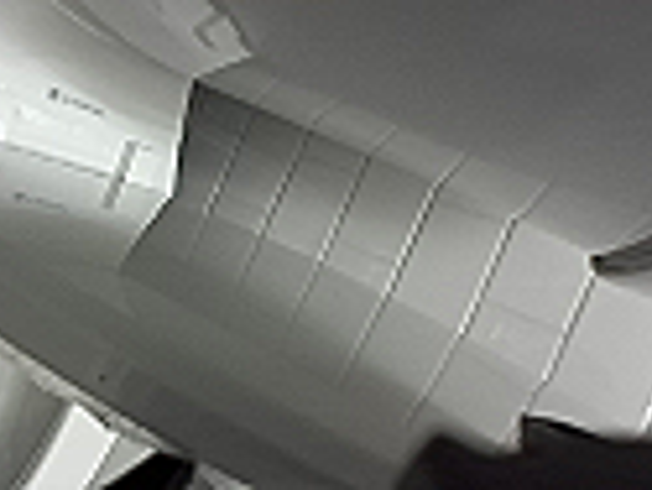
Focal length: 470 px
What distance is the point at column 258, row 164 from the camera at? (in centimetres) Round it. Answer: 64 cm
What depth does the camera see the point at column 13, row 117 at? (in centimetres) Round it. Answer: 30 cm
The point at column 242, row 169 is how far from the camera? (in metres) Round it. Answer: 0.64 m
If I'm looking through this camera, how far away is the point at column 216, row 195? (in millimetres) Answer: 653 mm
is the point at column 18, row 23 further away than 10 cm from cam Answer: yep
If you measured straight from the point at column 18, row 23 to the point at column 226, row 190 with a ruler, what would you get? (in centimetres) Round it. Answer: 37 cm
